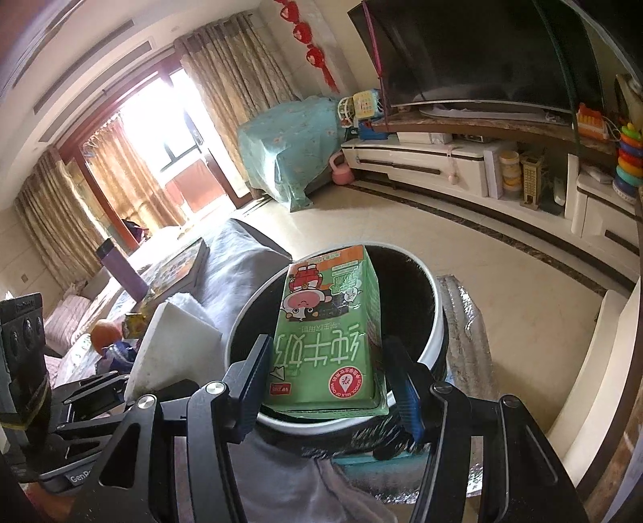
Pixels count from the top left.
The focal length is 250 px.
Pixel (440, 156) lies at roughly 38 inches from the camera.
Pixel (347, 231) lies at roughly 54 inches from the camera.
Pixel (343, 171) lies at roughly 71 inches from the camera.
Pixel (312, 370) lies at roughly 4 inches from the camera.
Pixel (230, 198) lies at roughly 104 inches from the camera.
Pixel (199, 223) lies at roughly 125 inches from the camera.
